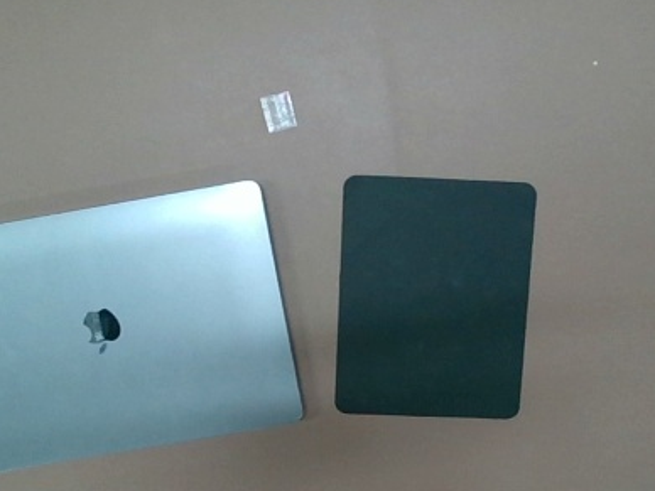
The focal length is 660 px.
Need depth of pixel 561,216 from the camera. Use cm.
Answer:
55
From the camera, how far is pixel 7,221, in cm?
Answer:
56
In the actual world, pixel 237,245 is how far from pixel 429,66, in cm?
Answer:
22
I want to know how far pixel 615,459 is from the camera. Use cm.
Answer:
56
Report the depth value at pixel 237,245. Use cm.
Answer:
55
If I drew a straight line from pixel 152,100 to pixel 117,174, how long would it be, in cm?
Answer:
7
How far apart, point to point, are pixel 615,459 and pixel 561,216, in cm?
Answer:
22
From this vantage point, how far off is pixel 429,66, in cm?
Answer:
54
